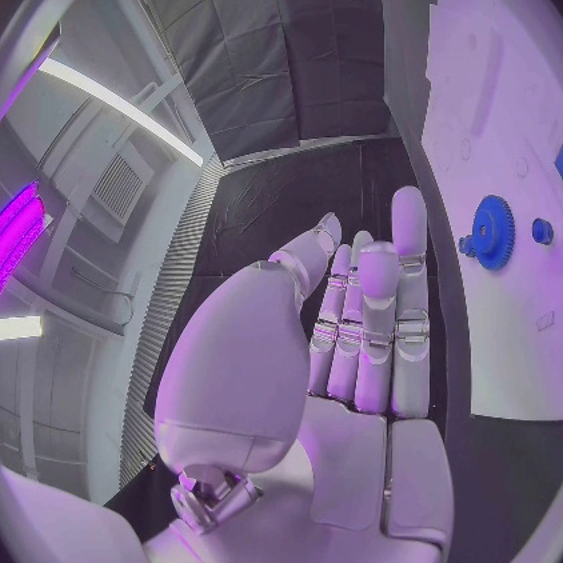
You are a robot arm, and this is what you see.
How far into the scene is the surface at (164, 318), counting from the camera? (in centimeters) 108.8
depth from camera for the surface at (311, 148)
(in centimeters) 110.5
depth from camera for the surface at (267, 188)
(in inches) 44.3
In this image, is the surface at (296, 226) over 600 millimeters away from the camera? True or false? true
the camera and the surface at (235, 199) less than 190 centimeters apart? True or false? true
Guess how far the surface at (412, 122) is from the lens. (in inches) 10.8
